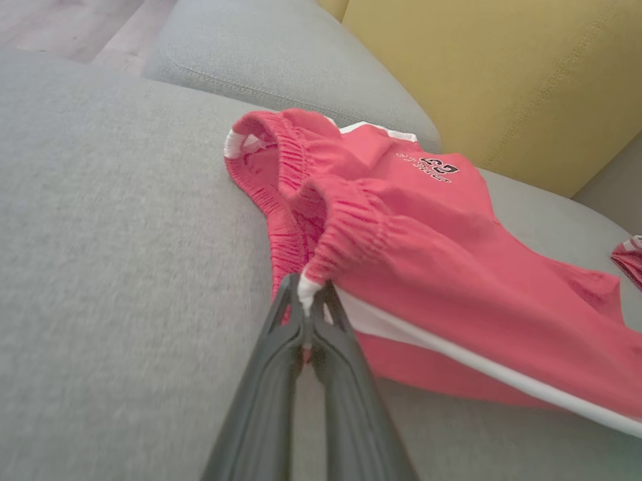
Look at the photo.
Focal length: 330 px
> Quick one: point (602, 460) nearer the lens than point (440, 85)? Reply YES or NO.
YES
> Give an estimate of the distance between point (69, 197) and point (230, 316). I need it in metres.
distance from point (69, 197) to point (230, 316) is roughly 0.109 m
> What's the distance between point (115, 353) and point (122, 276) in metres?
The distance of point (115, 353) from point (122, 276) is about 0.038 m.
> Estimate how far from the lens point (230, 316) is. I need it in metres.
The range from the camera to point (230, 316) is 0.151 m.
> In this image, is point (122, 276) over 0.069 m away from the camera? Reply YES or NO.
YES
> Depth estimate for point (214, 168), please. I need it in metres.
From where the picture was taken, point (214, 168) is about 0.226 m away.
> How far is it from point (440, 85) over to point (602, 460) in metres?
The 3D distance between point (440, 85) and point (602, 460) comes to 0.770 m.
